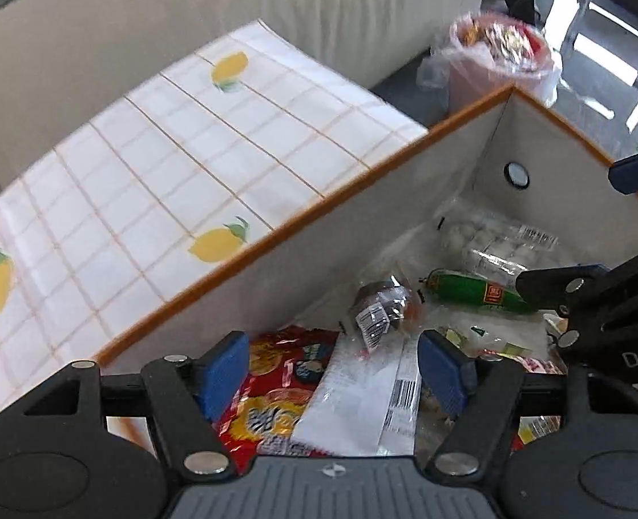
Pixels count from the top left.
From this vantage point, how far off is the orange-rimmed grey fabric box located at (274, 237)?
194 mm
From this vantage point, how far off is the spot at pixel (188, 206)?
342 mm
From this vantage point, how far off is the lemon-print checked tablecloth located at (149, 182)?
356 mm
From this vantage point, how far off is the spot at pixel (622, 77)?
1260 mm
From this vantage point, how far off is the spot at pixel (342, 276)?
293 mm
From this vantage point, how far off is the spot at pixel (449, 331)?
265 mm
